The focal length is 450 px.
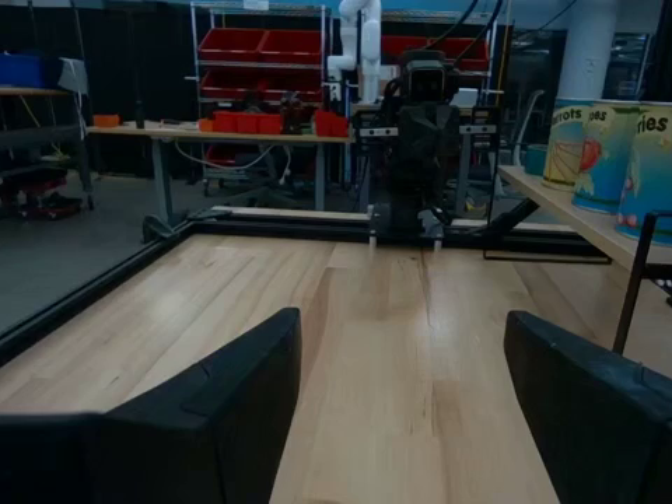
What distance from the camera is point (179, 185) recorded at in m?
4.676

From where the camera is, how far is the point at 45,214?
13.278 ft

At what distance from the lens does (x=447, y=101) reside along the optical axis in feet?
1.885

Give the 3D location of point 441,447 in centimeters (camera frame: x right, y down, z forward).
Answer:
(8.2, 15.1, 34.4)

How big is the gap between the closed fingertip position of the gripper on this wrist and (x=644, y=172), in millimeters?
313

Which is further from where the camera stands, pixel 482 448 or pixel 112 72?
pixel 112 72

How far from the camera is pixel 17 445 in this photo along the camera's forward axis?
36 mm

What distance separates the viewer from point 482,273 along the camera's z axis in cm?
68.7

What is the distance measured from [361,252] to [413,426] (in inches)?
17.00

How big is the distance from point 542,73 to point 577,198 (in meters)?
4.282

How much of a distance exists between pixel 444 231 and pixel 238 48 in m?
3.785

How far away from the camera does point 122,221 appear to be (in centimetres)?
390.1

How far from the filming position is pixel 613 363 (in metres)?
0.073

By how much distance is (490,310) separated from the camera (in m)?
0.567

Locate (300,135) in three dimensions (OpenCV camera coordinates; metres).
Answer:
(-0.254, -0.856, 3.356)

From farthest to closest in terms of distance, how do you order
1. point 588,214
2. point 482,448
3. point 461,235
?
1. point 461,235
2. point 588,214
3. point 482,448

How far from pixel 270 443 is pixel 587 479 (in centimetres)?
5.5

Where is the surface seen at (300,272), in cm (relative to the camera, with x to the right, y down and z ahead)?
(-5.1, 3.0, 68.3)

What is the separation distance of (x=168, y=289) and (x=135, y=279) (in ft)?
0.213

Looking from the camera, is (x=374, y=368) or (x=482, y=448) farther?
(x=374, y=368)

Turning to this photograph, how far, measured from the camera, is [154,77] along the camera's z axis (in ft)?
13.458

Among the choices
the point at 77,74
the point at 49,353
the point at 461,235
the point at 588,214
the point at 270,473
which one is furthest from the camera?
the point at 77,74

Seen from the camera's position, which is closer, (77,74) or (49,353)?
(49,353)

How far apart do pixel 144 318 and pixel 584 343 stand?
528mm

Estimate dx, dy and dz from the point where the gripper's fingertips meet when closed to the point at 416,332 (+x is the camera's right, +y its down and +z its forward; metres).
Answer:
(0.073, 0.072, 0.402)

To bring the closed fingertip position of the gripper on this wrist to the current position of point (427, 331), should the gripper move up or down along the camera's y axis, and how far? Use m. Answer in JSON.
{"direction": "down", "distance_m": 0.071}

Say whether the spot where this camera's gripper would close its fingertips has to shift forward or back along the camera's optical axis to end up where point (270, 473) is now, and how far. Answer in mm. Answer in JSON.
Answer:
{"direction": "back", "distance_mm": 23}
